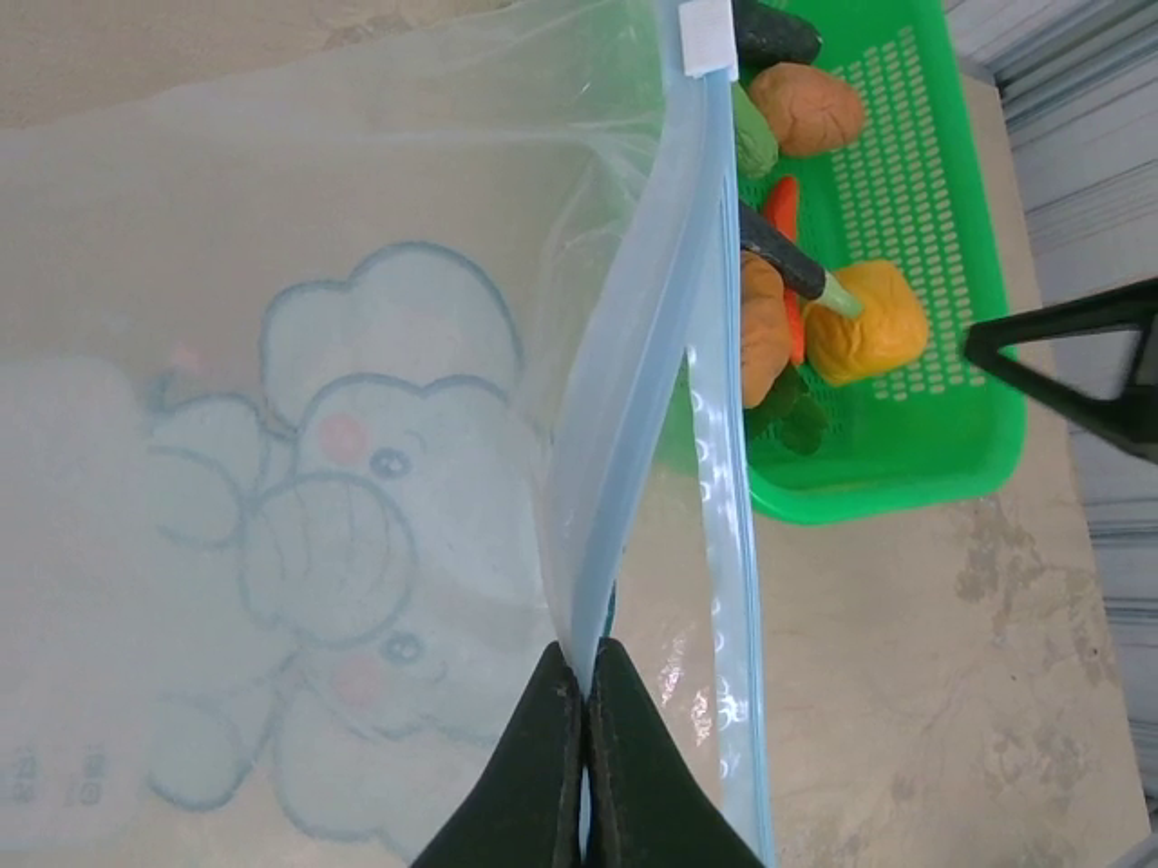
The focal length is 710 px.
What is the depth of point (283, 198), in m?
0.32
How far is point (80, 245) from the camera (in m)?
0.27
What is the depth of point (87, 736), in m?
0.25
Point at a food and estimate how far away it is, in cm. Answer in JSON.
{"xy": [815, 113], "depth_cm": 44.4}
